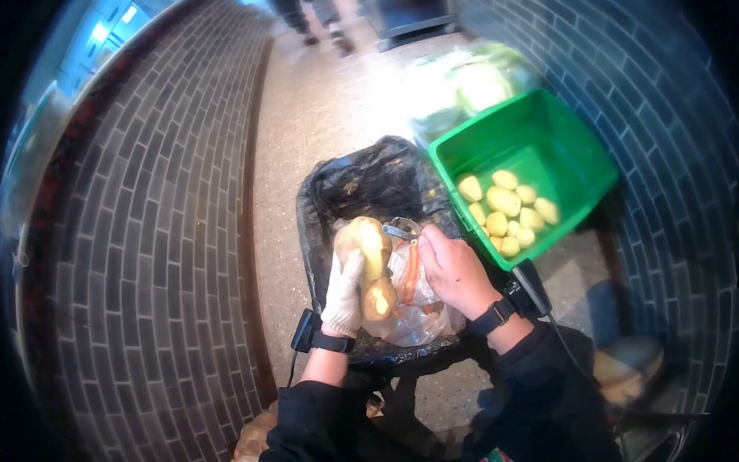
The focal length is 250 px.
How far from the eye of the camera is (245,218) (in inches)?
42.99

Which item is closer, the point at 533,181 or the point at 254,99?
the point at 533,181

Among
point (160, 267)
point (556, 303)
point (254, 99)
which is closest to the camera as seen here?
point (160, 267)

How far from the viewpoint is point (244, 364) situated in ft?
2.553

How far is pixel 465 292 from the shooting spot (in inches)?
10.19

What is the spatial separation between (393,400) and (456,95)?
1055 mm

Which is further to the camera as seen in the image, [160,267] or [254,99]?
[254,99]

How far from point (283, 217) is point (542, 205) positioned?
103.4 cm

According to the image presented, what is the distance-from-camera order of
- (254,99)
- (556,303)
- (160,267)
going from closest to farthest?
(160,267), (556,303), (254,99)

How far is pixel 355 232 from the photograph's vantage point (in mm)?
332

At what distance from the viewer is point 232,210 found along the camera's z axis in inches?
39.74

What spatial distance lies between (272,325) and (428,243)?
90.4 cm

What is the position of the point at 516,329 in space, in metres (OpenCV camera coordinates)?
(0.167, 0.112, 0.231)

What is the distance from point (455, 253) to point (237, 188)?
1121mm

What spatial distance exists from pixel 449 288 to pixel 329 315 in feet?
0.553

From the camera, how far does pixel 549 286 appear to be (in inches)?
26.54

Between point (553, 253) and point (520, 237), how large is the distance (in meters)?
0.208

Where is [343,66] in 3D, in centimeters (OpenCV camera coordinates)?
(-16.9, -103.5, 131.4)

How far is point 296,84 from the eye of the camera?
1387mm

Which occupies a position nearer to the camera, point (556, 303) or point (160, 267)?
point (160, 267)

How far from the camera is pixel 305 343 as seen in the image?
336mm

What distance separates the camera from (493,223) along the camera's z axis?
2.314 feet

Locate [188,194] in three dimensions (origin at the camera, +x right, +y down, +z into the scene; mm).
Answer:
(-716, -146, 780)
